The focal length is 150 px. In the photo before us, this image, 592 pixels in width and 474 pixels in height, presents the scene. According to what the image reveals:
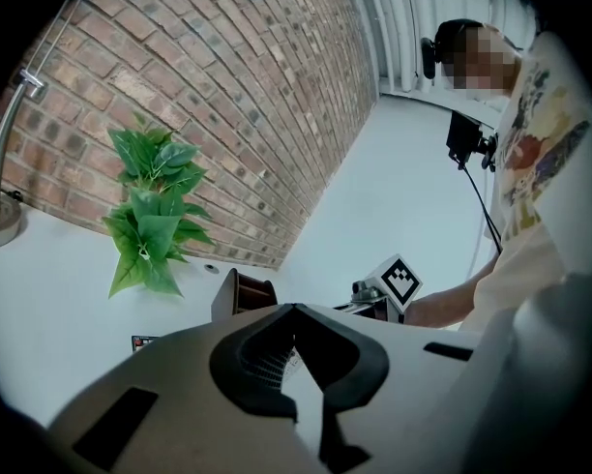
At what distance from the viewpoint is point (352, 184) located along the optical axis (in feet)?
3.09

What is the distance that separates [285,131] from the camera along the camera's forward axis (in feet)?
1.69

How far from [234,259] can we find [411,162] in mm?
1270

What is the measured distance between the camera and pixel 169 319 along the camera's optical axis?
7.76 inches

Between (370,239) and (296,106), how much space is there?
2.561ft

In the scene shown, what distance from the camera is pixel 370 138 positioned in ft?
3.18

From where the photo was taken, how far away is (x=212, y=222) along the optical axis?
1.539ft

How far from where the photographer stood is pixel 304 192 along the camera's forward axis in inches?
32.06

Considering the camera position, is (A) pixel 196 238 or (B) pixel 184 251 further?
(B) pixel 184 251

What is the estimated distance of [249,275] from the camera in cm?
62.5

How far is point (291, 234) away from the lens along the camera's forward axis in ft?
3.03

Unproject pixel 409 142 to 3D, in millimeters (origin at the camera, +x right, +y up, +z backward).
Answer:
(871, 715, -834)

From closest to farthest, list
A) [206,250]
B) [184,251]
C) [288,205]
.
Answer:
[184,251], [206,250], [288,205]

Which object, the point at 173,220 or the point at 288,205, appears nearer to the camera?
the point at 173,220

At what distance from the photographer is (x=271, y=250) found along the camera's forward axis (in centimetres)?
82.7

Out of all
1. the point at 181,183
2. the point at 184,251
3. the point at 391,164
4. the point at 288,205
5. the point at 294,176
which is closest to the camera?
the point at 181,183

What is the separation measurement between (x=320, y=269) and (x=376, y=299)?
28.50 inches

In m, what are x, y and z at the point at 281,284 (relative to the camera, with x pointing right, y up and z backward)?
(-0.079, -0.255, -0.754)

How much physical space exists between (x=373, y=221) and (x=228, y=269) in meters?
0.83

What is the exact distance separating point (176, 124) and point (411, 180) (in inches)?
46.91

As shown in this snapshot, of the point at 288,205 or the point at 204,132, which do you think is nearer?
the point at 204,132

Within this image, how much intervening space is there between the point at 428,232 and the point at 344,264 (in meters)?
0.53

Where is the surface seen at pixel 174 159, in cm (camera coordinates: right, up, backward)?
(-22.5, 14.4, -20.4)
